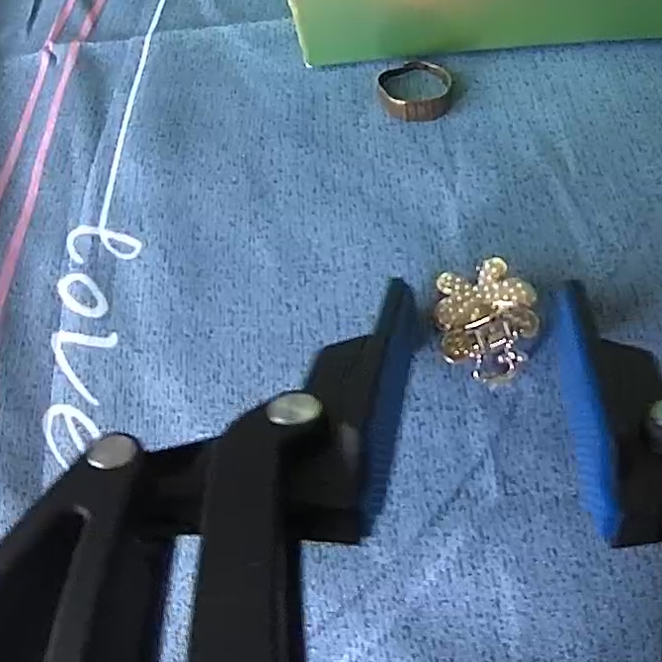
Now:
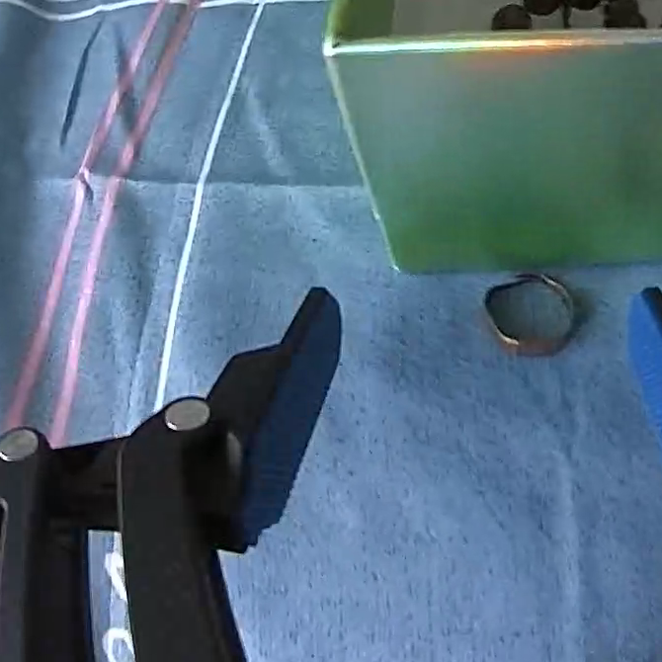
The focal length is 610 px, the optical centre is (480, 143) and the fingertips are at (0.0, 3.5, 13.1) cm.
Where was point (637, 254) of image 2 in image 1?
[509, 43]
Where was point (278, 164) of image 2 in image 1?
[212, 14]
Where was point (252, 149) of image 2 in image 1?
[191, 8]
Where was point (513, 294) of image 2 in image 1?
[402, 77]
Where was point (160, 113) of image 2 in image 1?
out of view
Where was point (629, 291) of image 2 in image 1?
[501, 74]
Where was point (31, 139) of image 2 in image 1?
[0, 33]
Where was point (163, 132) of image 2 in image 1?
[116, 9]
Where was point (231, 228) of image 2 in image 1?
[173, 61]
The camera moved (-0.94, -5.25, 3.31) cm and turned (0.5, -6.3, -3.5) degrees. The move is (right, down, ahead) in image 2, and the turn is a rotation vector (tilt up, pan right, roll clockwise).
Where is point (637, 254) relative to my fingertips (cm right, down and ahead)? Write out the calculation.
Same point in image 1: (509, 43)
Lens distortion: small
Without the rotation = (509, 43) rotated by (-0.5, 6.3, 3.5) degrees = (583, 51)
Disparity in y = 51 - 254 = -203 px
Pixels from centre = 51 - 143 = -92 px
Depth = (focal length * move down - pixels from centre * move ahead) / disparity = (610 * (-5.25) - (-92) * 3.31) / (-203) = (-3202.5 - (-304.52)) / (-203) = -2897.98 / (-203) = 14.3 cm
Right of the camera: about 3.8 cm
Down from the camera: about 2.7 cm
Offset = (right, down, depth) - fingertips = (3.8, 2.7, 14.3) - (0.0, 3.5, 13.1) = (3.8, -0.8, 1.2) cm
Between the fingers? maybe
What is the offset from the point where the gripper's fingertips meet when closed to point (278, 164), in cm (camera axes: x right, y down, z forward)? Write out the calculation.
Same point in image 1: (212, 14)
Lens distortion: too large to triangulate
Depth: about 16.5 cm
Right of the camera: about -5.7 cm
Down from the camera: about 0.6 cm
Offset = (right, down, depth) - fingertips = (-5.7, 0.6, 16.5) - (0.0, 3.5, 13.1) = (-5.7, -2.9, 3.4) cm
Between the fingers? no
